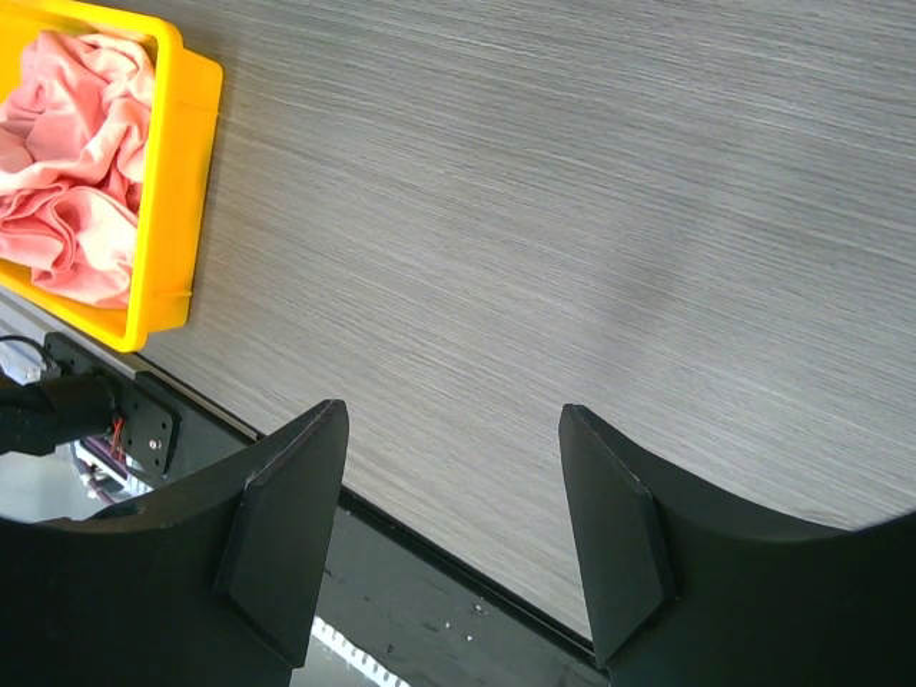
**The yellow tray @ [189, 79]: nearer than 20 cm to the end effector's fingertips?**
No

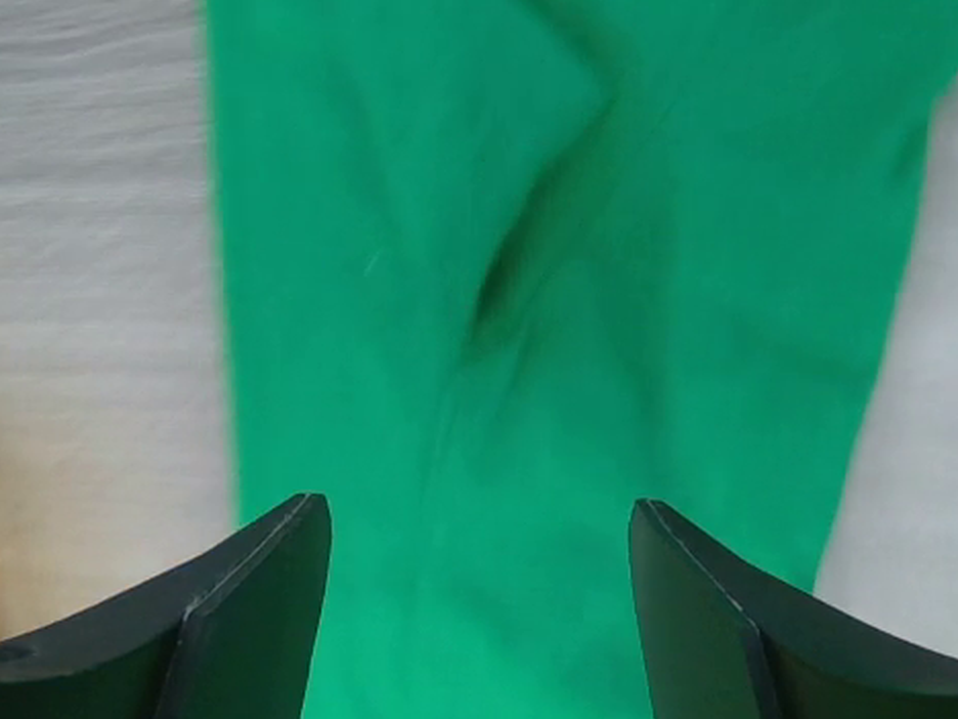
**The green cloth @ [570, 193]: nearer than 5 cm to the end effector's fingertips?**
No

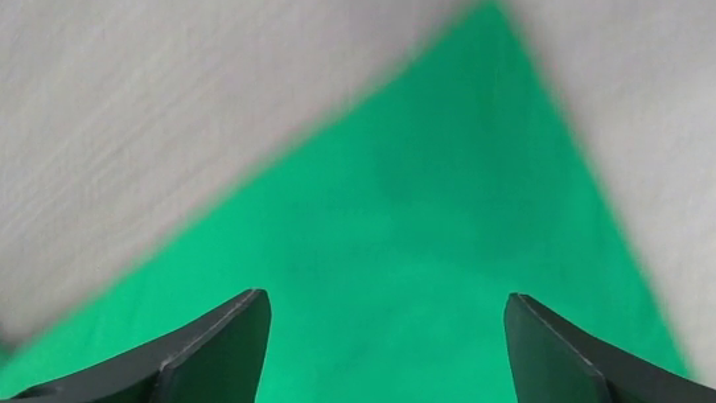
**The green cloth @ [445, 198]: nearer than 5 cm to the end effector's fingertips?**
No

